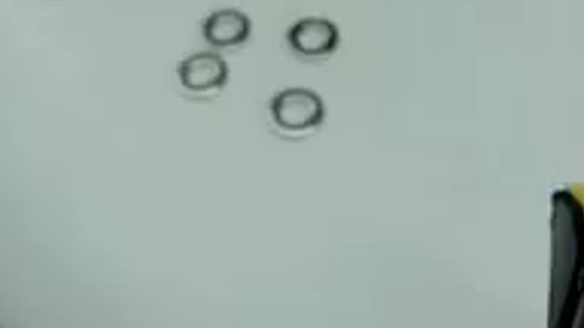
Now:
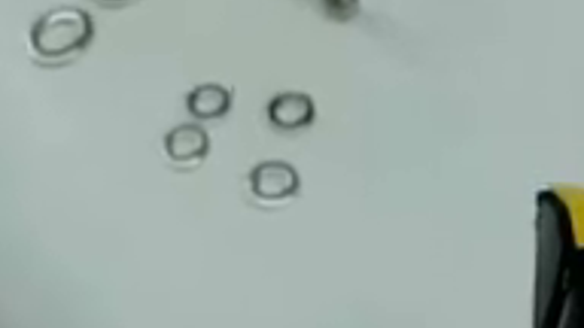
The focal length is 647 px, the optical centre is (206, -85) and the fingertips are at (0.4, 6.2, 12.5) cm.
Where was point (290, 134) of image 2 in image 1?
[312, 60]
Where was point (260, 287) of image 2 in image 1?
[282, 223]
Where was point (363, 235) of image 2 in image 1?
[390, 165]
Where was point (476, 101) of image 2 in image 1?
[504, 25]
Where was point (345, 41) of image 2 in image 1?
out of view
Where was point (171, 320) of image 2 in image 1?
[187, 262]
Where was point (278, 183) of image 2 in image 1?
[300, 112]
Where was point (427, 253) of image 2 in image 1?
[457, 184]
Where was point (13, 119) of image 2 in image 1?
[20, 55]
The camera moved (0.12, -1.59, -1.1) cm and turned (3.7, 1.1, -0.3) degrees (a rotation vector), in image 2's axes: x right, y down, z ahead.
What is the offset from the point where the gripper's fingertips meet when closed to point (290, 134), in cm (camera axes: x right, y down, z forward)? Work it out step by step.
Match in image 1: (312, 60)
Lens distortion: too large to triangulate
Depth ≈ 23.9 cm
Right of the camera ≈ 3.3 cm
Down from the camera ≈ 8.5 cm
From the fingertips = (right, down, depth) - fingertips = (3.3, 8.5, 23.9) - (0.4, 6.2, 12.5) = (2.9, 2.3, 11.4) cm
Between the fingers? no
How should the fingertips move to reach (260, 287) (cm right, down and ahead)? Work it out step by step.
Match in image 1: (282, 223)
Lens distortion: too large to triangulate
Depth ≈ 19.0 cm
Right of the camera ≈ 1.8 cm
Down from the camera ≈ 12.4 cm
From the fingertips = (right, down, depth) - fingertips = (1.8, 12.4, 19.0) - (0.4, 6.2, 12.5) = (1.4, 6.2, 6.5) cm
Between the fingers? no
